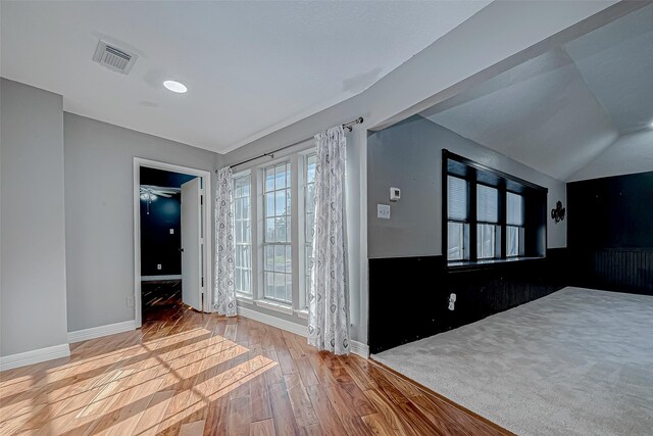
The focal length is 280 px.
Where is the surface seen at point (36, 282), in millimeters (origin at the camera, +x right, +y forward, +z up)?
(-2656, 2529, -588)

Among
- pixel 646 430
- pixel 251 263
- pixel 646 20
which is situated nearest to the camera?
pixel 646 430

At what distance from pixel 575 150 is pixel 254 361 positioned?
649cm

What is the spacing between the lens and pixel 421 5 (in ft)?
5.45

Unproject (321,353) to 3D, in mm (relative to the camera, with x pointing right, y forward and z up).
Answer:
(-44, 2666, -1309)

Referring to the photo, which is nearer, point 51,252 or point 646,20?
point 646,20

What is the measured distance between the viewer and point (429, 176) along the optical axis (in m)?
3.20

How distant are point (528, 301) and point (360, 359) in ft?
12.8

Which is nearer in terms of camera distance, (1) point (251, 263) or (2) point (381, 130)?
(2) point (381, 130)

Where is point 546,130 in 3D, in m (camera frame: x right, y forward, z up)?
(3.23, 4.05, 1.29)

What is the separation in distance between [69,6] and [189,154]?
8.32 feet

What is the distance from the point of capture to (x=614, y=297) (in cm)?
529

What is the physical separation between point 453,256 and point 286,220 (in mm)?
2433

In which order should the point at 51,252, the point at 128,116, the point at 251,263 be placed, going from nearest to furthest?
the point at 51,252, the point at 128,116, the point at 251,263

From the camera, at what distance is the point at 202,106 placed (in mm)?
2963

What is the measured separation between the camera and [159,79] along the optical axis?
243cm

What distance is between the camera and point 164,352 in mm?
2725

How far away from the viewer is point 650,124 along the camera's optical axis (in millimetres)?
4852

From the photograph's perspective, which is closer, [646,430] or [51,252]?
[646,430]

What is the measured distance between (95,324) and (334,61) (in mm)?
3831

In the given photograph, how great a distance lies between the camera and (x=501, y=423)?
1.63 meters

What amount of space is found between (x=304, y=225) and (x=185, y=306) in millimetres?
2858

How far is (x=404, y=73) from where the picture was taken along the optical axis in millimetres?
2219
